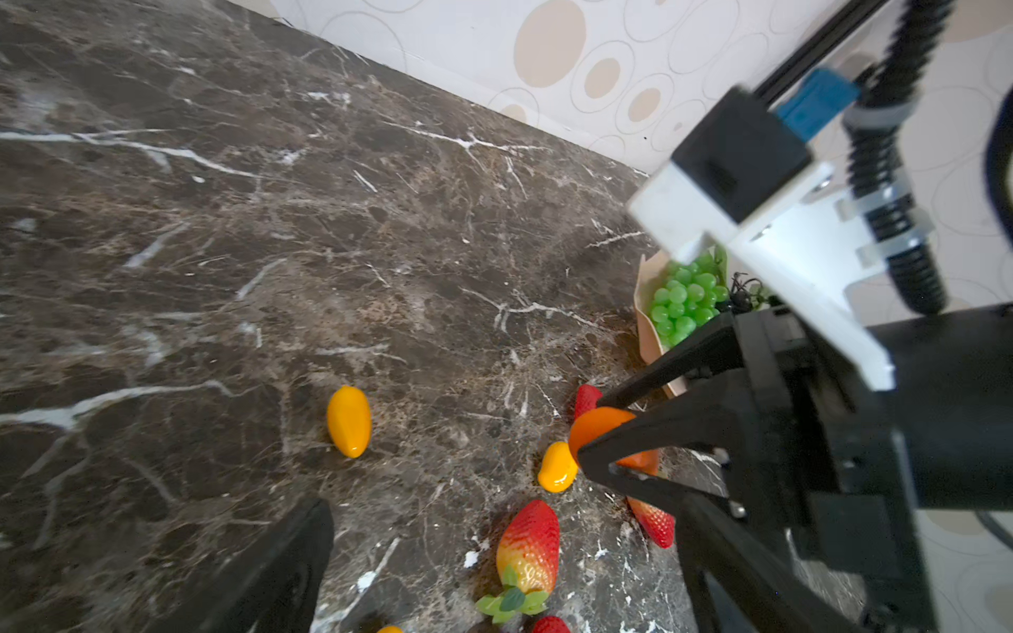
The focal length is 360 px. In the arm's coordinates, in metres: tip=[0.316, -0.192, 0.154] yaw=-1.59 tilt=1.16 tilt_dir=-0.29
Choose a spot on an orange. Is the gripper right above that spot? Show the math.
Orange: pixel (603, 418)
Where the gripper would land: (359, 557)
Gap right in the image ≈ 0.077 m
Gap up in the image ≈ 0.048 m
Image right, in the arm's axes = (cos(yaw), sin(yaw)) = (cos(-1.59), sin(-1.59)) = (-0.019, -1.000)
Image up, in the arm's axes = (-sin(yaw), cos(yaw)) = (1.000, -0.019)
Move = gap right × image right + gap up × image up = 0.077 × (-0.019, -1.000) + 0.048 × (1.000, -0.019) = (0.047, -0.078) m
Target = tip + move = (0.316, -0.192) + (0.047, -0.078) = (0.363, -0.270) m
Distance to move = √(0.047² + (-0.078)²) = 0.091 m
Lined up (within 0.02 m)? 0.091 ≥ 0.02, so no
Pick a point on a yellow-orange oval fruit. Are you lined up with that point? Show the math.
Yellow-orange oval fruit: pixel (350, 420)
Where the gripper would land: (359, 557)
Gap right in the image ≈ -0.024 m
Gap up in the image ≈ 0.060 m
Image right, in the arm's axes = (cos(yaw), sin(yaw)) = (cos(-1.59), sin(-1.59)) = (-0.019, -1.000)
Image up, in the arm's axes = (-sin(yaw), cos(yaw)) = (1.000, -0.019)
Move = gap right × image right + gap up × image up = -0.024 × (-0.019, -1.000) + 0.060 × (1.000, -0.019) = (0.060, 0.023) m
Target = tip + move = (0.316, -0.192) + (0.060, 0.023) = (0.376, -0.169) m
Distance to move = √(0.060² + 0.023²) = 0.064 m
Lined up (within 0.02 m)? 0.064 ≥ 0.02, so no
